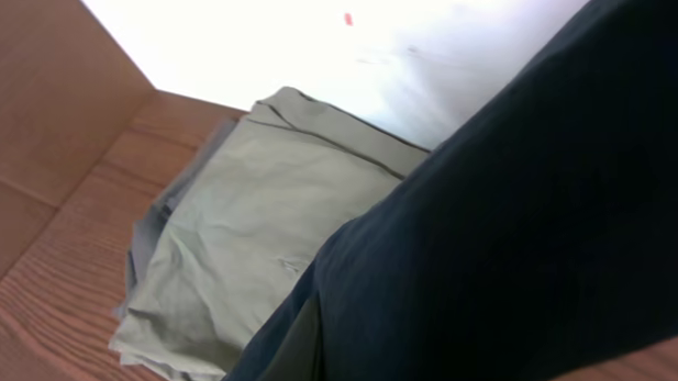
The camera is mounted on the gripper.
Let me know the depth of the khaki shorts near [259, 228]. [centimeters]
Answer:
33.4
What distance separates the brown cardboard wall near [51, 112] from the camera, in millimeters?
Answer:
421
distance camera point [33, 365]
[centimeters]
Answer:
36.3
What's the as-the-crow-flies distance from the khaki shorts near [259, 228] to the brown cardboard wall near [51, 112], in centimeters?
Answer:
31.2
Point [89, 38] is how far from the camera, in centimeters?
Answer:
43.1
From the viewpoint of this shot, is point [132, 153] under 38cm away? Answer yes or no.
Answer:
no
